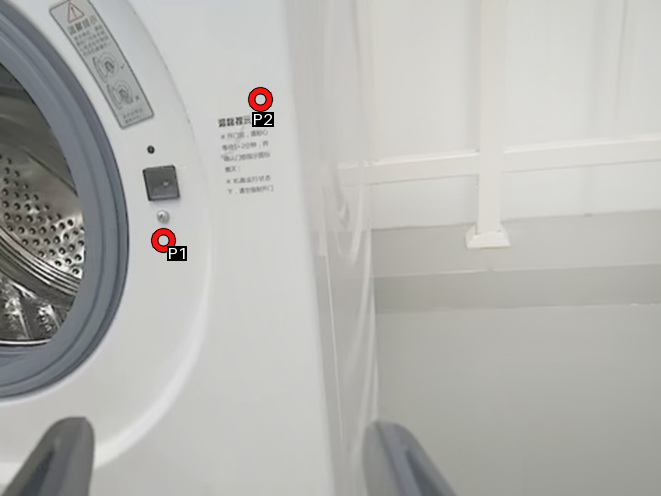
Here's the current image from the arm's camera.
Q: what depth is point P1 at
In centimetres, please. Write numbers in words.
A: Forty-six centimetres.
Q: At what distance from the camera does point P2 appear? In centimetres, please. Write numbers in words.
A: Forty centimetres.
